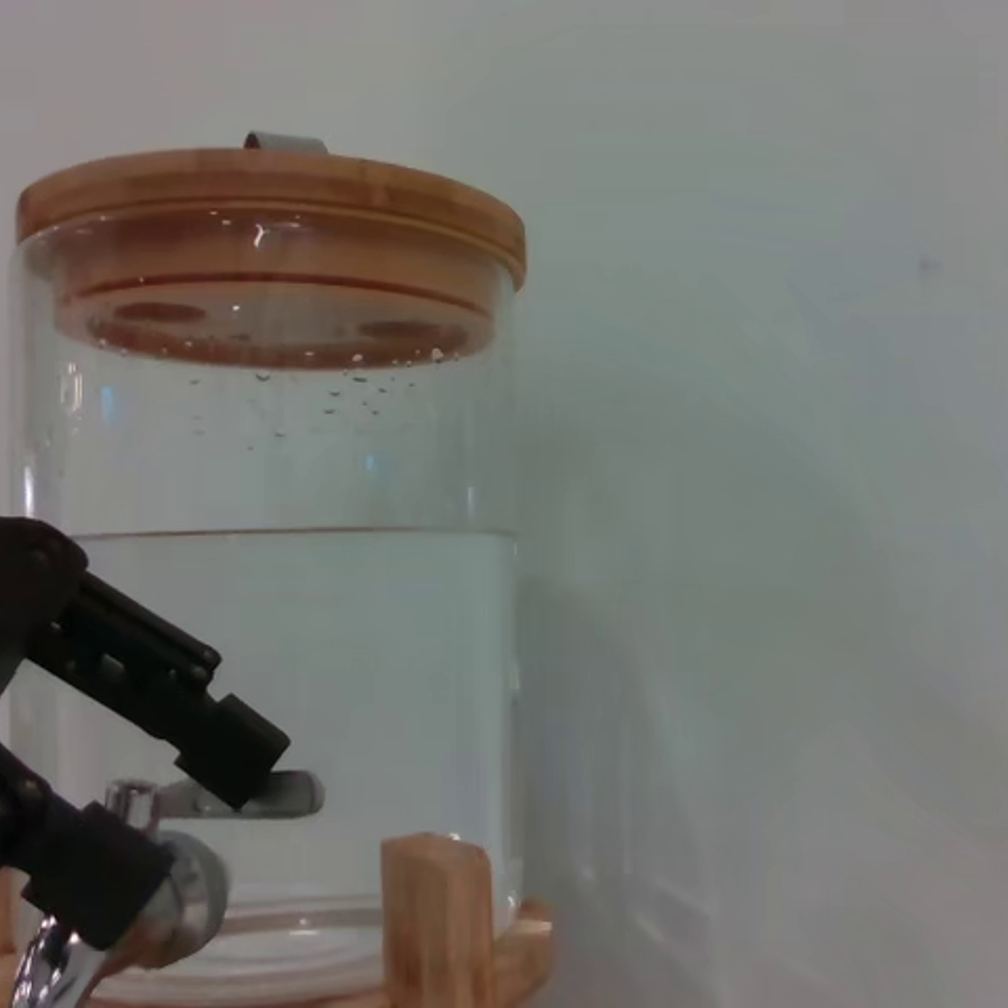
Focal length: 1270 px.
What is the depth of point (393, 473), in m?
0.352
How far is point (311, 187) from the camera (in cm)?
33.0
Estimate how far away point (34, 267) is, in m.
0.359
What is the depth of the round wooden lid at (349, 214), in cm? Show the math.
Actual size ≈ 13.4 cm
Edges: (34, 184), (523, 231)
Size in pixels = √((523 - 34)² + (231 - 184)²) = 491 px
Depth = focal length · actual size / size in pixels = 1270 · 13.4 / 491 = 34.7 cm
